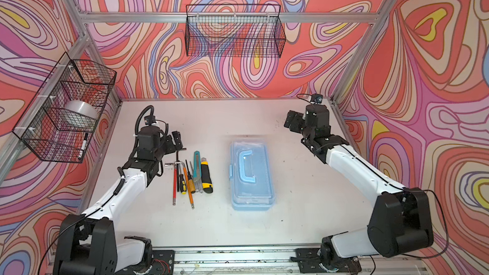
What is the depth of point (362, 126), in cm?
105.7
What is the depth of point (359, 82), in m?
1.081
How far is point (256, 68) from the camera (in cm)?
114.6
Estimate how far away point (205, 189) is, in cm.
90.3
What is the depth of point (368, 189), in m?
0.493
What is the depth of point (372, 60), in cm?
101.3
